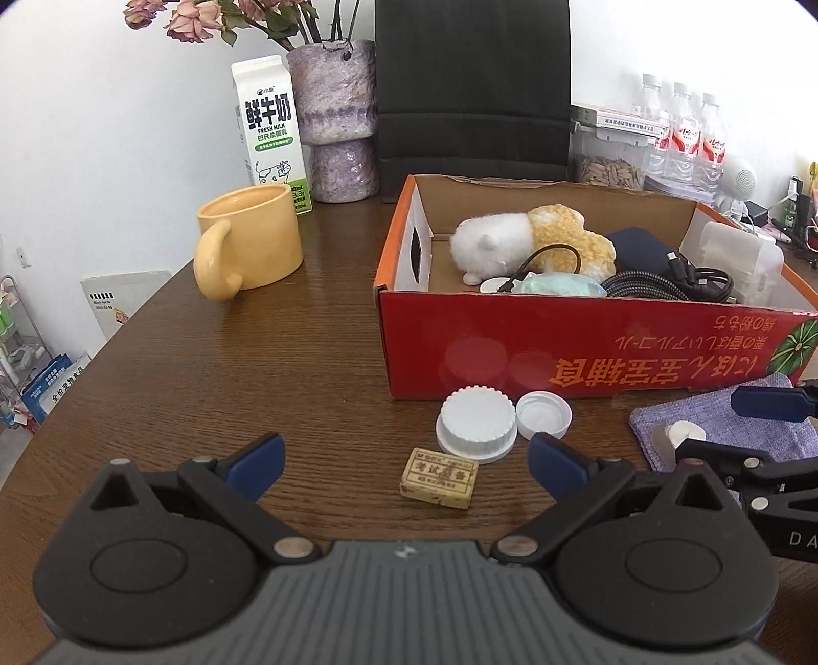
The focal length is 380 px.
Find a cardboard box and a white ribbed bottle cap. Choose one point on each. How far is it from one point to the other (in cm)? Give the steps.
Cardboard box: at (447, 335), depth: about 17.9 cm
White ribbed bottle cap: at (475, 421), depth: about 17.8 cm
Difference across the image: about 4.3 cm
Depth difference = 17.9 - 17.8 = 0.1 cm
Total distance = sqrt(difference across the image^2 + depth difference^2) = sqrt(4.3^2 + 0.1^2) = 4.3 cm
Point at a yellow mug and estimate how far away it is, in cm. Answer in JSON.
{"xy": [248, 245], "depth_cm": 30.5}
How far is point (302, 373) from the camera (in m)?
0.236
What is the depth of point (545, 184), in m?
0.335
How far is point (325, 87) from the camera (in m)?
0.410
